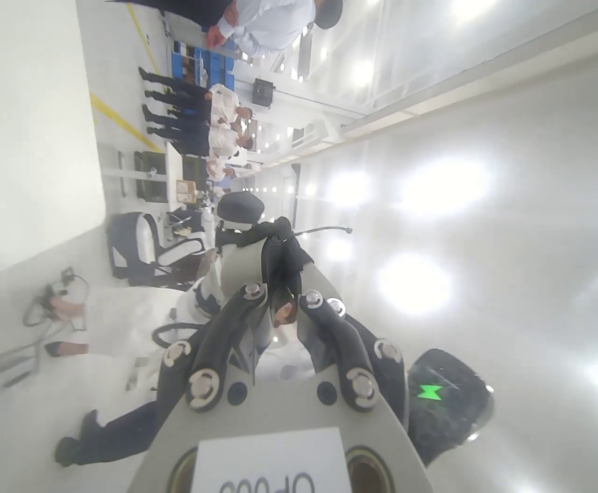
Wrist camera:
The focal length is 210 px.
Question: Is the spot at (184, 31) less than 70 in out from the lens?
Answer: no

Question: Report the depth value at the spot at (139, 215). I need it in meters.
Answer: Around 2.149 m.

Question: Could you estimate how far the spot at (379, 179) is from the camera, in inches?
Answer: It's about 190.9 in away.

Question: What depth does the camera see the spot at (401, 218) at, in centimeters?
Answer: It's roughly 444.8 cm from the lens.

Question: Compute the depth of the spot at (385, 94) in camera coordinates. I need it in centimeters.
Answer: I'd say 463.1 cm.

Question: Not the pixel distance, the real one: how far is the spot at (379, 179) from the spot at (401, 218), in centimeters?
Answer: About 106.9 cm apart.

